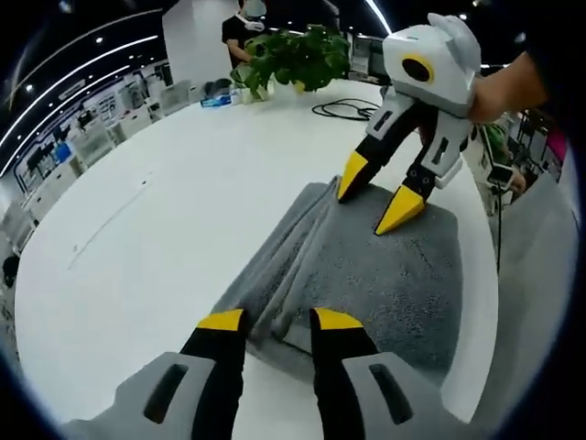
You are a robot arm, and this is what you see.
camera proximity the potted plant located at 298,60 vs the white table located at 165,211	white table
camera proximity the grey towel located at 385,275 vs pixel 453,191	grey towel located at 385,275
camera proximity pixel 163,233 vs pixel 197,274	pixel 197,274
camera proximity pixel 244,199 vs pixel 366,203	pixel 366,203
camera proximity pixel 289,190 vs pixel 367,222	pixel 367,222
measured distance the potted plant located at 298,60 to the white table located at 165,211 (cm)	53.5
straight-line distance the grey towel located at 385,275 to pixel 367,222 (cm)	5.3
